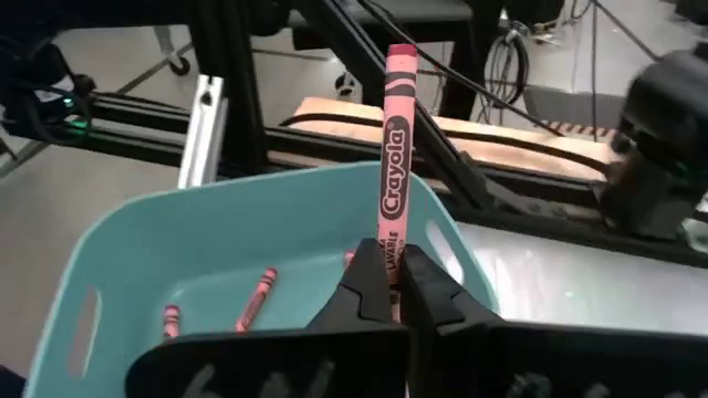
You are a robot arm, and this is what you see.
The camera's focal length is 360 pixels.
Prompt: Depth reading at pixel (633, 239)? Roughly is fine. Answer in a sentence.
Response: Measured from the camera, pixel (633, 239) is 298 millimeters away.

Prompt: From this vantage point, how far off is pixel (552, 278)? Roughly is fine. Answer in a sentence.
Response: Pixel (552, 278) has a depth from the camera of 285 millimeters.

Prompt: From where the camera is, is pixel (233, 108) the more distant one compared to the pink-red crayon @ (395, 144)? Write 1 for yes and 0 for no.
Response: 1

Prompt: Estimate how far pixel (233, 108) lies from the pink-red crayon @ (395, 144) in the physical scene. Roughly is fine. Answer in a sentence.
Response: The real-world distance between the pink-red crayon @ (395, 144) and pixel (233, 108) is approximately 233 millimeters.

